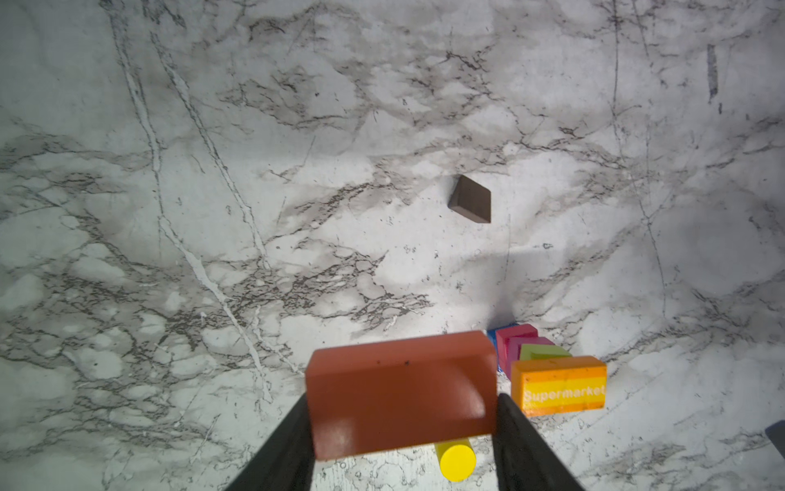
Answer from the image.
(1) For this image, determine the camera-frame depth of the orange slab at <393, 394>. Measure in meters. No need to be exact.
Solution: Approximately 0.09m.
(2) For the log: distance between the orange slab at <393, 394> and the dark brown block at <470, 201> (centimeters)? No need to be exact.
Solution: Approximately 15cm.
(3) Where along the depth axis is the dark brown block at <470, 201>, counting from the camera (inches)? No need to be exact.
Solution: Approximately 8in.
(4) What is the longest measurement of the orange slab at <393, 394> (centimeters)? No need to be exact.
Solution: Approximately 6cm.
